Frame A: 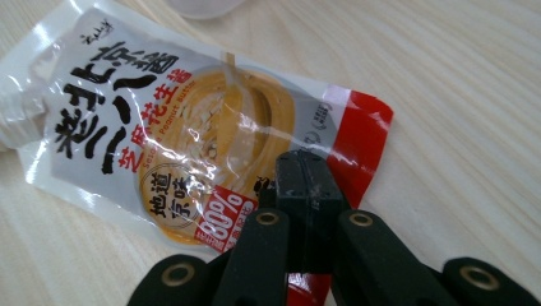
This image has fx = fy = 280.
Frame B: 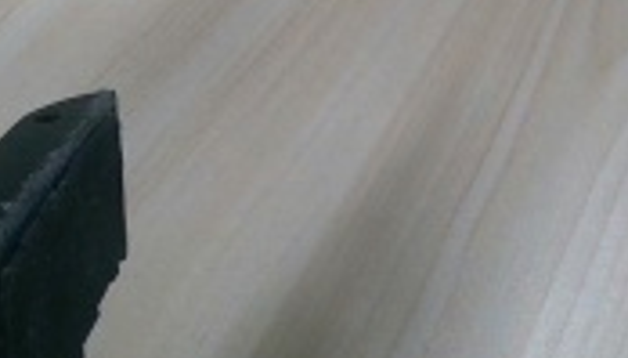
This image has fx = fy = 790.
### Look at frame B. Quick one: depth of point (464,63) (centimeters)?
Looks like 18.3 cm.

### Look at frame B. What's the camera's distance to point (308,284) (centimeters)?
It's 15.8 cm away.

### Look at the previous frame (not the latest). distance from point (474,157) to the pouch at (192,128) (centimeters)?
That's roughly 12.0 cm.

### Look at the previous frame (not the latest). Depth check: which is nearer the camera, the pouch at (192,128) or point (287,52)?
The nearer one is the pouch at (192,128).

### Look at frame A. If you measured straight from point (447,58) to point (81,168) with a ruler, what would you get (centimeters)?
I get 17.7 cm.

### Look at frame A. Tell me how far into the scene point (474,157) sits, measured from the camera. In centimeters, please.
The depth is 11.9 cm.

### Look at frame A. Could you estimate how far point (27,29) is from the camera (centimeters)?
The depth is 14.5 cm.

